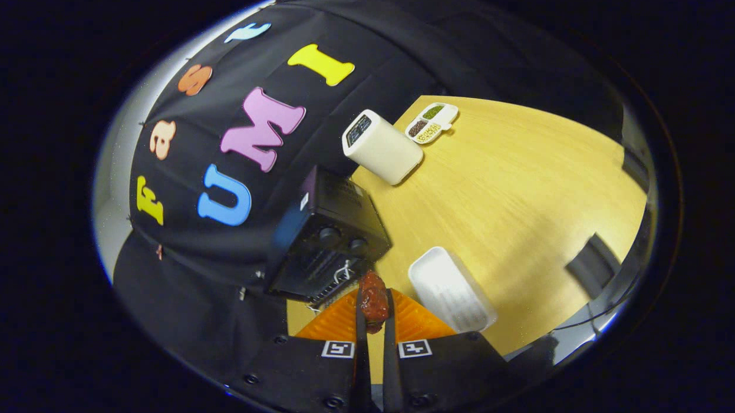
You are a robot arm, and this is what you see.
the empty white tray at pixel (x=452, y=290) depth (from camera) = 20 centimetres
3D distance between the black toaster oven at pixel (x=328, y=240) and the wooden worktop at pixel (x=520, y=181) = 33 centimetres
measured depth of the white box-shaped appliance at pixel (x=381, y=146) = 40 centimetres
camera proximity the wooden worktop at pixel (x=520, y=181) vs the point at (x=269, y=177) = the wooden worktop at pixel (x=520, y=181)
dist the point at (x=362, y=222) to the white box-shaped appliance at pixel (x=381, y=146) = 19 centimetres
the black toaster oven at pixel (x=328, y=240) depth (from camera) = 32 centimetres
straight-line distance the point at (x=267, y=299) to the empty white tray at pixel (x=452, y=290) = 126 centimetres
